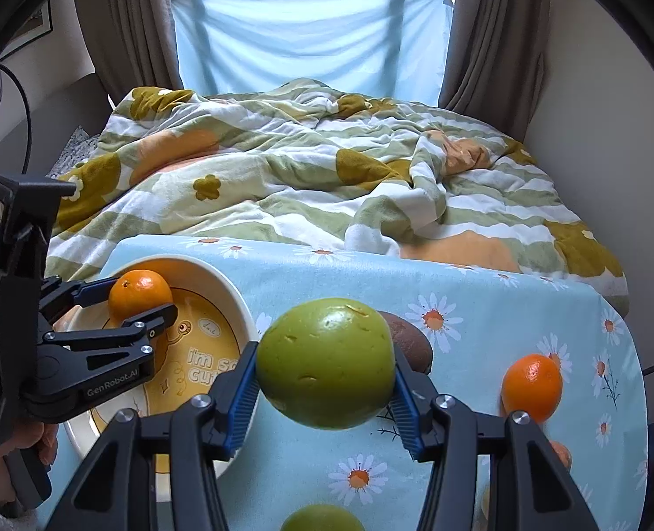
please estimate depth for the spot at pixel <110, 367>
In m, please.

0.092 meters.

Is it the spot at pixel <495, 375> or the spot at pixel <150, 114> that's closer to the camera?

The spot at pixel <495, 375>.

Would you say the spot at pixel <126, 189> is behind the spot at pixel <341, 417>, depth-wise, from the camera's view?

Yes.

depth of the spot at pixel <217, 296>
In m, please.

0.197 meters.

